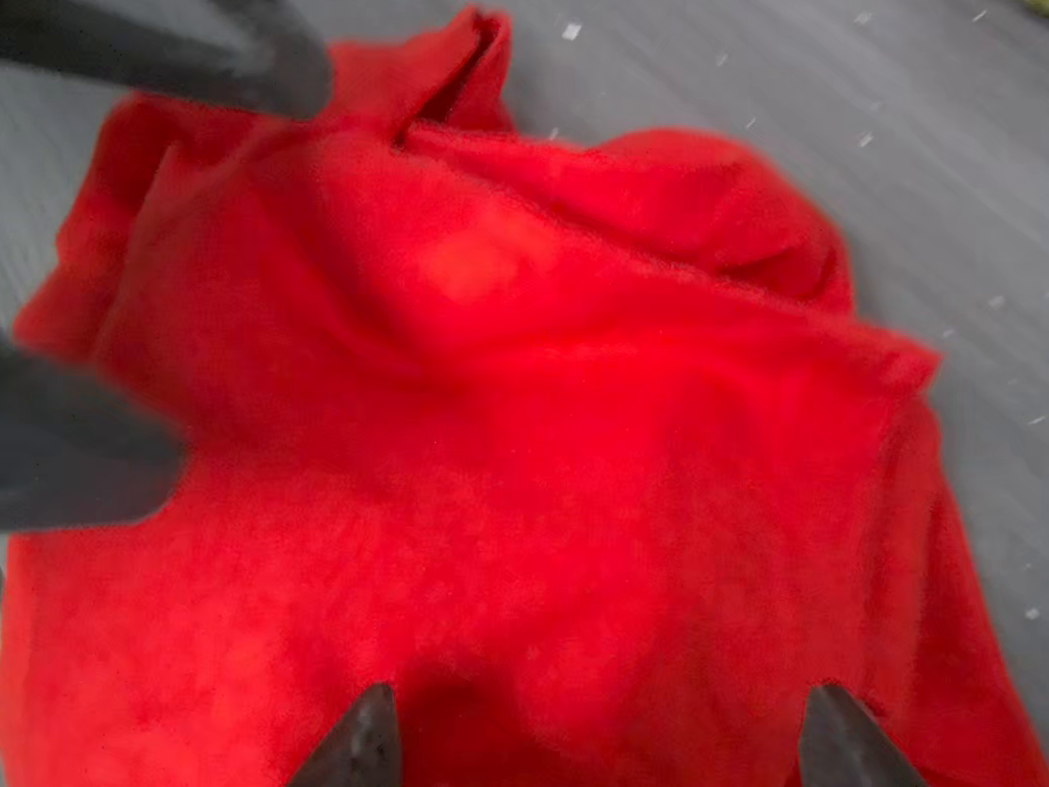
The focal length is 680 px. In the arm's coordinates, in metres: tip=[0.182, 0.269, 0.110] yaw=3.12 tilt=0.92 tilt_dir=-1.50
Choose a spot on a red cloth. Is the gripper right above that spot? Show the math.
Red cloth: pixel (564, 486)
Going straight down, the gripper lands at: (619, 706)
Gap right in the picture ≈ -0.011 m
Gap up in the picture ≈ 0.035 m
Picture right, in the arm's axes = (cos(yaw), sin(yaw)) = (cos(3.12), sin(3.12)) = (-1.000, 0.022)
Picture up, in the arm's axes = (-sin(yaw), cos(yaw)) = (-0.022, -1.000)
Move = gap right × picture right + gap up × picture up = -0.011 × (-1.000, 0.022) + 0.035 × (-0.022, -1.000) = (0.010, -0.035) m
Target = tip + move = (0.182, 0.269) + (0.010, -0.035) = (0.192, 0.234) m
Length of the move = √(0.010² + (-0.035)²) = 0.036 m
Lined up (within 0.02 m)? 0.036 ≥ 0.02, so no
